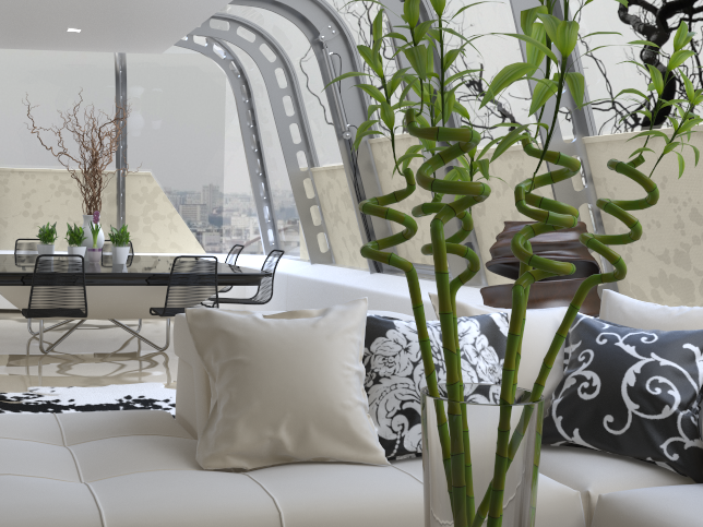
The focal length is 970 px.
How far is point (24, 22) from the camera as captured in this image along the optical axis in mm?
8344

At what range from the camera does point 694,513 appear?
104 inches

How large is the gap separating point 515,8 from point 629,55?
2.37 feet

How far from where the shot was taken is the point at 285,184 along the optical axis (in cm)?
1120

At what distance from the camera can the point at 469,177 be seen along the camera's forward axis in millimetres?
1757

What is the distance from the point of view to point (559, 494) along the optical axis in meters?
2.86

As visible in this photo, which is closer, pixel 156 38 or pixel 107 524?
pixel 107 524

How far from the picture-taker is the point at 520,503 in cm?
157

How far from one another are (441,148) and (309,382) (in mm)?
1333

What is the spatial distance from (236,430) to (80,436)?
26.9 inches

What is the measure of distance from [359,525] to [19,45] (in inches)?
324

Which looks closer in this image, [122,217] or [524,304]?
[524,304]

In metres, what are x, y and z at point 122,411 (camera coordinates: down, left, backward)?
(0.55, 0.85, -3.56)

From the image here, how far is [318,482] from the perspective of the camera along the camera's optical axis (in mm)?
2734

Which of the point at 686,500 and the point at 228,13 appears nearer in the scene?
the point at 686,500

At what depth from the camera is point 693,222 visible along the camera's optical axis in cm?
523

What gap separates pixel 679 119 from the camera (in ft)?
17.0

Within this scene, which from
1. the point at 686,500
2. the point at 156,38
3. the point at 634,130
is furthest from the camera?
the point at 156,38

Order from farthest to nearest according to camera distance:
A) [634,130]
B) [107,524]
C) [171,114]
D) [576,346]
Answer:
[171,114] > [634,130] > [576,346] > [107,524]

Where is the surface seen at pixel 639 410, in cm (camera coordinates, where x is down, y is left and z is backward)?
(45, -89, -311)

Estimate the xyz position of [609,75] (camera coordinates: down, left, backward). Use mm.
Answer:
(-1065, -1454, -5571)

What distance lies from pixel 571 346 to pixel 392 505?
1.05 meters

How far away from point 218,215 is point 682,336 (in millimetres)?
9102
